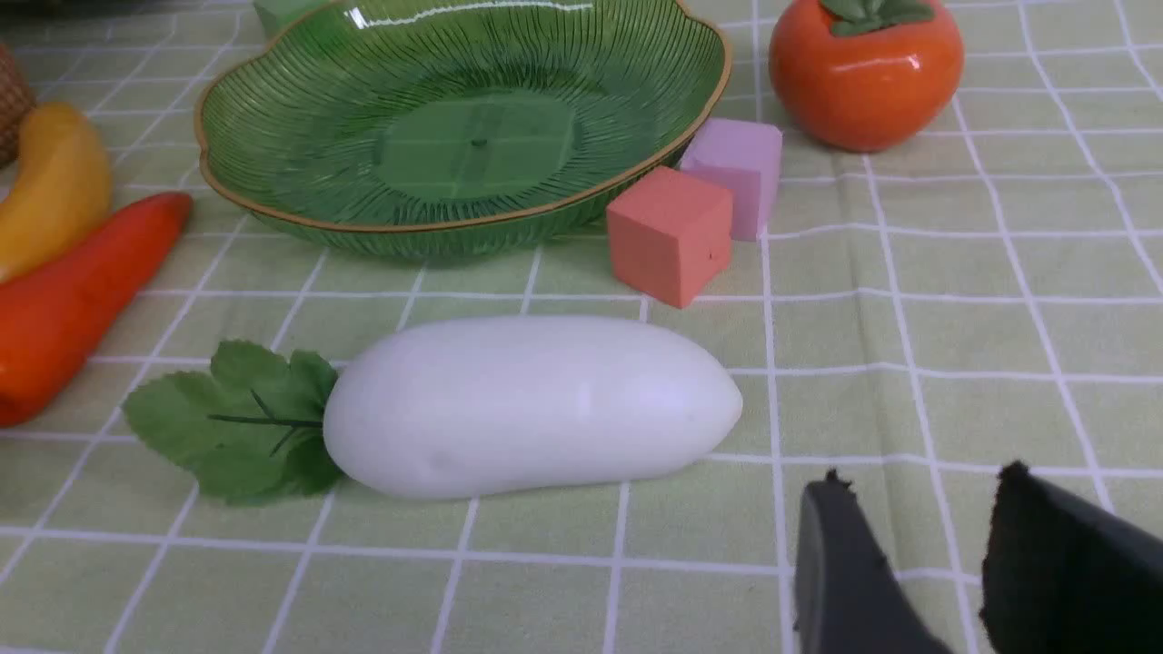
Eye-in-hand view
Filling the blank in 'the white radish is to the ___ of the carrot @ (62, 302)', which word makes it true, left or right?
Right
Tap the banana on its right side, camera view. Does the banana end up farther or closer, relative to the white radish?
Farther
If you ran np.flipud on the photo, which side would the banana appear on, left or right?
Left
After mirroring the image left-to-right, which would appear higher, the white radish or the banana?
The banana
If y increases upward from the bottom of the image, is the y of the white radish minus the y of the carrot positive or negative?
Negative
